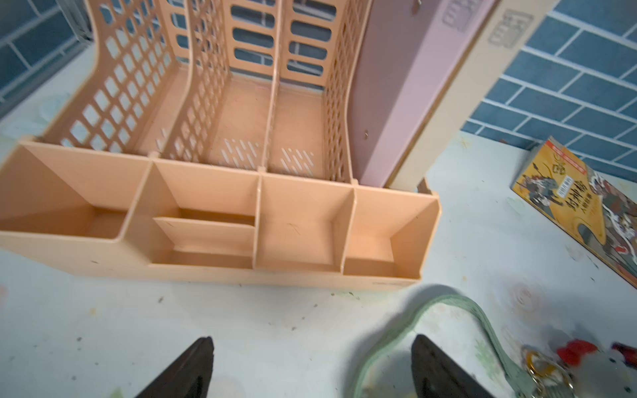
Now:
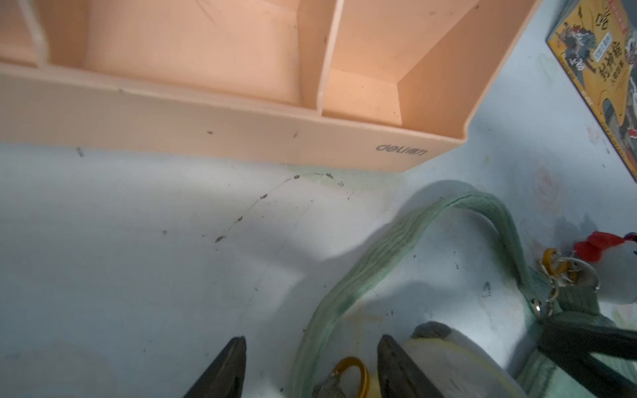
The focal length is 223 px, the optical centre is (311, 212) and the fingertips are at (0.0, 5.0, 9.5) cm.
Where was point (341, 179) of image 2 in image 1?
[358, 295]
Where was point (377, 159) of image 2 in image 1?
[375, 287]
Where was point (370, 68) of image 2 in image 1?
[372, 233]
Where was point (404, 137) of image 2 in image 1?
[384, 279]
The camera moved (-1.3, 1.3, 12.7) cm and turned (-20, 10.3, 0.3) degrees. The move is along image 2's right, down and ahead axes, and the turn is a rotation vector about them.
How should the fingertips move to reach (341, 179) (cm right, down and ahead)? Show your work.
In image 1: (358, 295)
Lens distortion: small, but non-square pixels can throw off triangulation
Estimated depth ≈ 13.6 cm
Right of the camera = (x − centre x) × depth / focal length = (341 − 311) × 13.6 / 223 = 1.8 cm
Down from the camera = (y − centre y) × depth / focal length = (179 − 212) × 13.6 / 223 = -2.0 cm
From the fingertips = (right, down, depth) − fingertips = (1.8, -2.0, 13.6) − (0.0, 5.0, 9.5) = (1.8, -7.0, 4.1) cm
Is that point where the fingertips would close? no
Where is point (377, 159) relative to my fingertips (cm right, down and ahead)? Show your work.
In image 1: (375, 287)
Lens distortion: small
With the camera's turn undone = (375, 287) rotated by (20, -10.3, -0.3) degrees = (331, 205)
Disparity in x = 331 − 377 = -46 px
Pixels from centre = 331 − 311 = 20 px
Depth = (focal length × move right − pixels from centre × move ahead) / disparity = (223 × (-1.3) − 20 × 12.7) / (-46) = (-289.9 − 254) / (-46) = -543.9 / (-46) = 11.8 cm
Right of the camera = (x − centre x) × depth / focal length = (377 − 311) × 11.8 / 223 = 3.5 cm
Down from the camera = (y − centre y) × depth / focal length = (159 − 212) × 11.8 / 223 = -2.8 cm
From the fingertips = (right, down, depth) − fingertips = (3.5, -2.8, 11.8) − (0.0, 5.0, 9.5) = (3.5, -7.8, 2.3) cm
Is that point where the fingertips would close? no
